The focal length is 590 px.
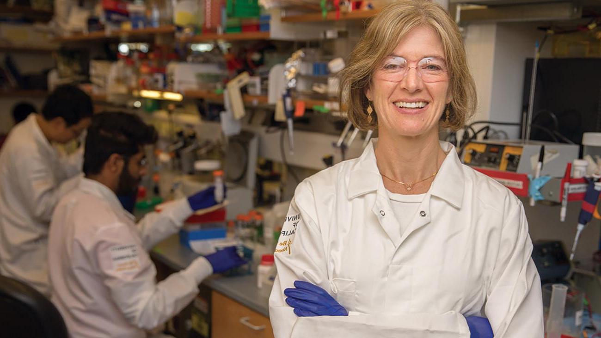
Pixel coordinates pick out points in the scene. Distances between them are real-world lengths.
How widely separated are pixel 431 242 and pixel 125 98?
4.01m

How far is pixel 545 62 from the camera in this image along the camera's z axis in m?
2.17

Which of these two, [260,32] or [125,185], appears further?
[260,32]

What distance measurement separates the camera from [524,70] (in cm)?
223

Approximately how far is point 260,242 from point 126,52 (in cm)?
273

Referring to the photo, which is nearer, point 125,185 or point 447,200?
point 447,200

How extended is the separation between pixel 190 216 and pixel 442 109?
1.79 m

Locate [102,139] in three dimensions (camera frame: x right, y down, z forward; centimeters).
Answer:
(-78, -11, 232)

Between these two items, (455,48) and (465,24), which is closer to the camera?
(455,48)

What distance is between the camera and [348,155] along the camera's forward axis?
2508 mm

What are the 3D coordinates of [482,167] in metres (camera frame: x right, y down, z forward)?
(0.59, -0.01, 1.90)

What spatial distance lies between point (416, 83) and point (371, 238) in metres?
0.37

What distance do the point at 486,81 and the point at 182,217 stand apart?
1482mm

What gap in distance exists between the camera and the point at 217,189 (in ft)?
9.18

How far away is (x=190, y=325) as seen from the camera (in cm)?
289

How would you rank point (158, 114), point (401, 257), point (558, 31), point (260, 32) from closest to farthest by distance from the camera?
point (401, 257), point (558, 31), point (260, 32), point (158, 114)

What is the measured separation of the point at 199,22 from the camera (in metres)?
3.41

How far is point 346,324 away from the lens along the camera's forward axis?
4.33 feet

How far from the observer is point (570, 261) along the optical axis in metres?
2.05

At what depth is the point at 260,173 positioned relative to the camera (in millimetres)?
3566

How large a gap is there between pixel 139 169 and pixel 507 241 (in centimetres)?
160

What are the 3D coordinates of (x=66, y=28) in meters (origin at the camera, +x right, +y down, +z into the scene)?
(-2.01, -1.21, 5.07)

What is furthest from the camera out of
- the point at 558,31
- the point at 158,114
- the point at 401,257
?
the point at 158,114
